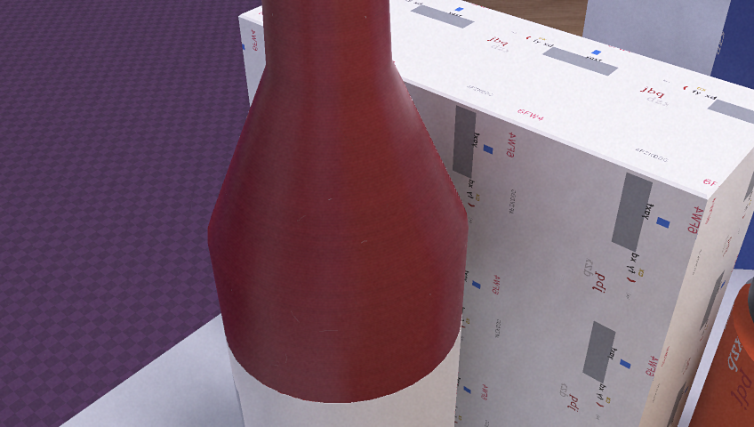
[request] Measure how far the surface at column 204, row 220 and the surface at column 259, row 219 are from each other. (Unit: m) Leave out the unit.
[reply] 1.888
[request] is the surface at column 751, row 229 more distant from the lens than the surface at column 259, row 219
[reply] Yes.
[request] What's the range from the camera to the surface at column 577, row 266 (m)? Leave out the unit.
[reply] 0.238
[request] Not the pixel distance, the real one: how far is the surface at column 577, row 266 from the surface at column 737, row 233 (m)? Leave out the unit.
[reply] 0.058
[request] Which is nearest the camera out of the surface at column 724, row 255 and the surface at column 408, row 112?
[reply] surface at column 408, row 112
[request] If you measured straight from the surface at column 408, row 112 to the surface at column 724, row 255 with a ruler, what would you get (m)? Leave out the unit.
[reply] 0.120
[request] From the camera, how far is the surface at column 204, row 220 (m)? Leave out the unit.
[reply] 2.040
[request] What is the depth value of the surface at column 737, row 233 (m)? Leave out the unit.
[reply] 0.253
